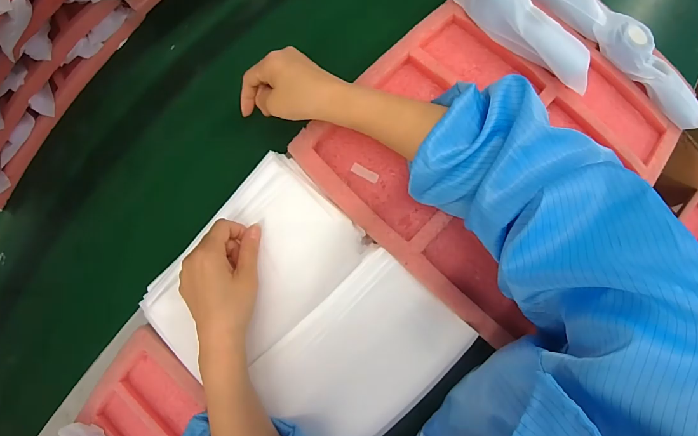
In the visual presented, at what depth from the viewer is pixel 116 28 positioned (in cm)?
45.9

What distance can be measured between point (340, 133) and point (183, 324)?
267 mm

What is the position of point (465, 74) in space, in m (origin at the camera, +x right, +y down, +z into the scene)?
(0.130, -0.160, 0.405)

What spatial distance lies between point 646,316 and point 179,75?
593mm

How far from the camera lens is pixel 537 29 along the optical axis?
346 mm

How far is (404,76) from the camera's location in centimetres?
41.4

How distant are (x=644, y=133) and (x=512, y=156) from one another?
248 mm

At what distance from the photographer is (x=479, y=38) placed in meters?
0.41

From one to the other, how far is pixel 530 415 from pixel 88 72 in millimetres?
670

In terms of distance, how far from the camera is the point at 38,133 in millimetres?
457

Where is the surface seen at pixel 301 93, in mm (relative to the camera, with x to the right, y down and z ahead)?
(-45, -115, 351)

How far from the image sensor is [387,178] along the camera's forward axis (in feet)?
1.31

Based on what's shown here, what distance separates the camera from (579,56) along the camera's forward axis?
1.135 feet

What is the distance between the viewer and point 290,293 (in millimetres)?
379

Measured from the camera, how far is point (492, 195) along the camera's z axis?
29.7 cm

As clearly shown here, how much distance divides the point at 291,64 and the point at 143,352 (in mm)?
359

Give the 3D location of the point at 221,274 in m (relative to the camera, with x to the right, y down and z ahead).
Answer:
(-0.113, 0.052, 0.333)

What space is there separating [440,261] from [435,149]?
124mm
